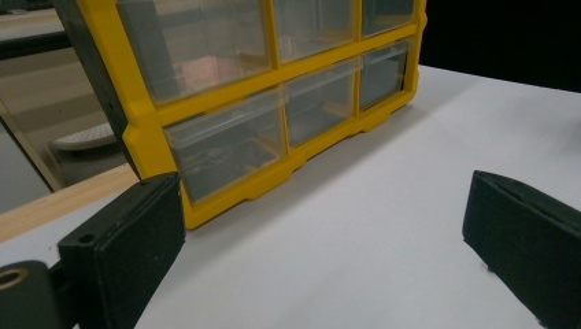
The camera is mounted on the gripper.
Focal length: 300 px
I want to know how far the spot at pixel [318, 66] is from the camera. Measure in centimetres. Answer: 31.0 centimetres.
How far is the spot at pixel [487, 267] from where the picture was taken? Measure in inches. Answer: 9.0 inches.
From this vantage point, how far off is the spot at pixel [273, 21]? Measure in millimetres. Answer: 256 millimetres.
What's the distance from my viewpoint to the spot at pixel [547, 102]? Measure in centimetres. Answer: 43.8 centimetres.
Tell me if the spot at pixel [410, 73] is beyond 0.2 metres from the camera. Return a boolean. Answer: True
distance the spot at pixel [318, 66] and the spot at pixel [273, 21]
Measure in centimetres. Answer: 7.3 centimetres.
